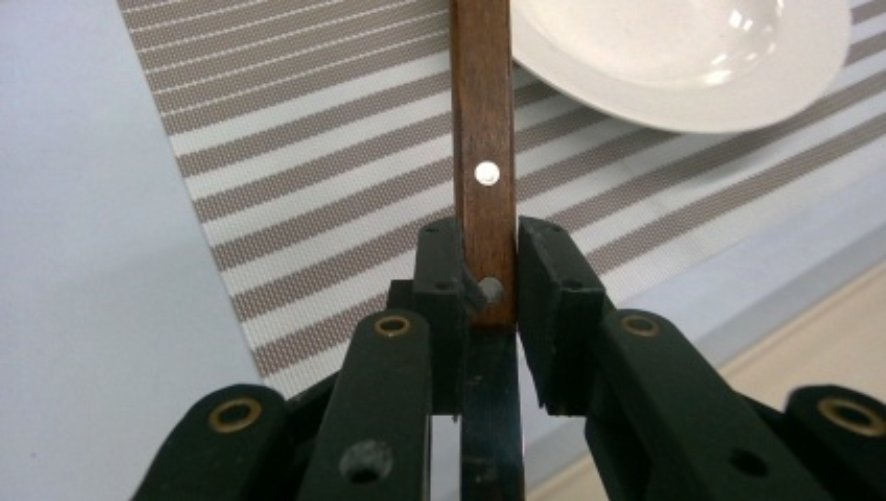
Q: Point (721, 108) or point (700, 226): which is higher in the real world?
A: Point (721, 108).
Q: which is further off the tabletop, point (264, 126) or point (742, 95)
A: Point (742, 95).
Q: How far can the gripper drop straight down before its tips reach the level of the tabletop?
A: 7.7 centimeters.
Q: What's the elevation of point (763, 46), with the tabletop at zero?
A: 2.3 centimeters.
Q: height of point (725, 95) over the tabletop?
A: 2.7 centimeters.
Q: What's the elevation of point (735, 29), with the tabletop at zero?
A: 1.5 centimeters.
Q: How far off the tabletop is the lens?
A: 18.0 centimeters.
